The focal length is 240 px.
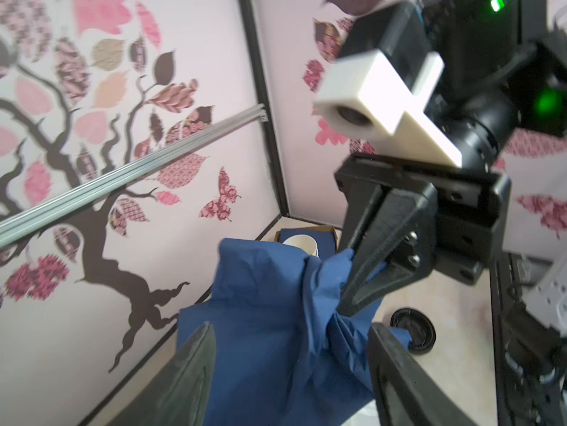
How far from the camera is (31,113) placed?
0.41 metres

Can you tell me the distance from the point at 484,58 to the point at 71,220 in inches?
26.34

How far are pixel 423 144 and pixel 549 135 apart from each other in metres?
0.13

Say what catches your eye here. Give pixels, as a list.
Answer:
- cream-lined cup (301, 242)

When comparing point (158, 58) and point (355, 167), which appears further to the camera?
point (158, 58)

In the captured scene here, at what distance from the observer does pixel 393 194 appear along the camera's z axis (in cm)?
14.3

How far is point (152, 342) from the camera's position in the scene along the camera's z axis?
2.215 feet

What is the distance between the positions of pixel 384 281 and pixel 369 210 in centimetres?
4.5

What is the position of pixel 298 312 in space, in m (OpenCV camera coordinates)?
(0.009, 0.052, 0.135)

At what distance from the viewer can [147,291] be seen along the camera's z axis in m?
0.66

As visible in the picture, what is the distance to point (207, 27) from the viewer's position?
64.4cm

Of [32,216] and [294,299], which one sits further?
[32,216]

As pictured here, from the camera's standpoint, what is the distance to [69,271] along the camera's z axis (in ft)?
1.68

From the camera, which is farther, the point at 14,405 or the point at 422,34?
the point at 14,405

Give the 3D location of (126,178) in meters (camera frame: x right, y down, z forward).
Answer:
(-0.346, -0.073, 0.530)

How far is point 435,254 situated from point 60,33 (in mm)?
652

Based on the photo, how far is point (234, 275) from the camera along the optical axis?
0.503 feet

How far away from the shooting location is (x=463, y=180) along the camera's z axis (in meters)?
0.13
